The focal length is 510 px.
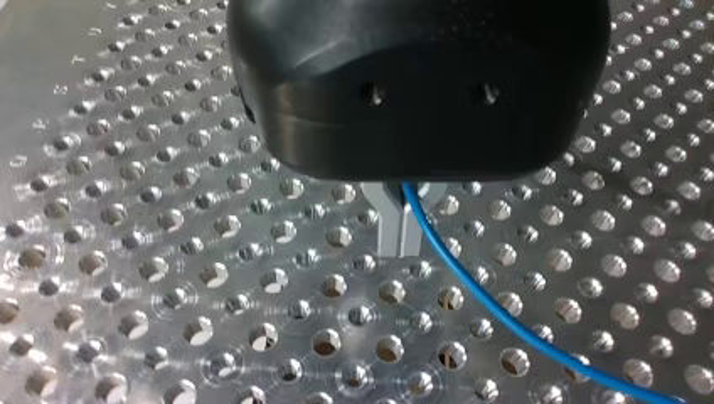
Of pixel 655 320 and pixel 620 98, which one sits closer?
pixel 655 320

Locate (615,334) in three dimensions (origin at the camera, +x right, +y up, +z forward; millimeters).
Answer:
(85, -39, 172)

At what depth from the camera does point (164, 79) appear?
22.4cm

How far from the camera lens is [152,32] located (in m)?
0.241

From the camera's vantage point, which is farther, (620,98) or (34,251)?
(620,98)

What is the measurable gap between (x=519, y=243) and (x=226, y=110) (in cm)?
13.1

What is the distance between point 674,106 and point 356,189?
16.1cm

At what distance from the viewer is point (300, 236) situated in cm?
18.4

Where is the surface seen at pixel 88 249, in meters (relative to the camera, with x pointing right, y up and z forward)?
(-0.094, -0.011, 0.175)

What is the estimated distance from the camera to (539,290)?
179 mm

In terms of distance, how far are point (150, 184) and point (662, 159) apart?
21.0 centimetres

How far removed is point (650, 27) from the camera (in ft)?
0.900

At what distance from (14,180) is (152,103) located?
59mm

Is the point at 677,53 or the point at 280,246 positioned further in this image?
the point at 677,53

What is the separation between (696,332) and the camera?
0.175 meters

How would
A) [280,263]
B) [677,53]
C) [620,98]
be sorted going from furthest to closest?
[677,53] > [620,98] > [280,263]

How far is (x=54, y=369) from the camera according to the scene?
0.152 m

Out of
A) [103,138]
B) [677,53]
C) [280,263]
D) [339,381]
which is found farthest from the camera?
[677,53]

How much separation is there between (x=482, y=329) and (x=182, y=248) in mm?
106

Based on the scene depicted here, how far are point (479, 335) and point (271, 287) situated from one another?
7.1 cm

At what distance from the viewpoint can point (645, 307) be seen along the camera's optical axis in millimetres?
179

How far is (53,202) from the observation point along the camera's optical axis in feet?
0.607

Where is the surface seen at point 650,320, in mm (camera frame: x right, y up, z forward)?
(99, -35, 176)
